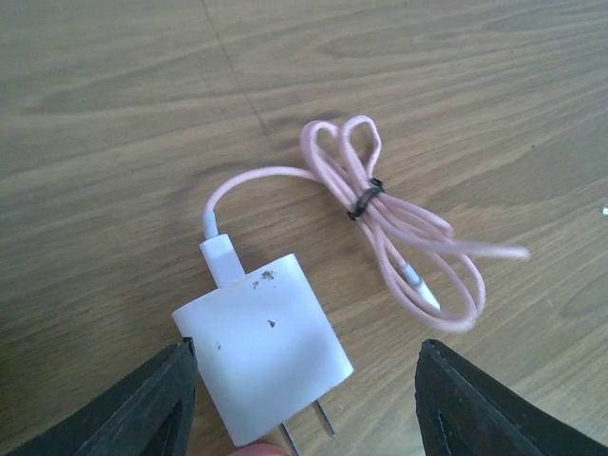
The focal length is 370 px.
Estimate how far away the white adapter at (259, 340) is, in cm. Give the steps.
Actual size ~ 5.9 cm
Edge pixels: (207, 240), (297, 412)
Size in the image = sqrt((297 - 207)**2 + (412 - 240)**2) = 194 px
Depth = focal length * actual size / size in the image = 370 * 5.9 / 194 = 11.3 cm
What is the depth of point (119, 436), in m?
0.063
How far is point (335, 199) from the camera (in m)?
0.160
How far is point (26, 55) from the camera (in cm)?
14.0
